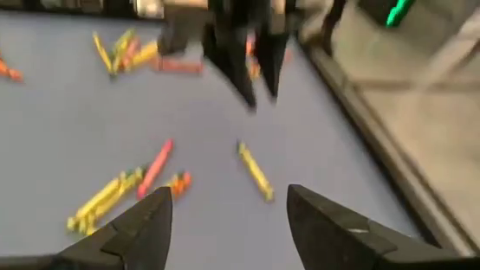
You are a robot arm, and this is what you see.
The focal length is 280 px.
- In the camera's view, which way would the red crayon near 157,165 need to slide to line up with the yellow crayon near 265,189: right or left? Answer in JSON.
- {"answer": "right"}
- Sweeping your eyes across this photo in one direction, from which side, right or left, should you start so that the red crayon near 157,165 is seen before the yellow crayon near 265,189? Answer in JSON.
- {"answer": "left"}
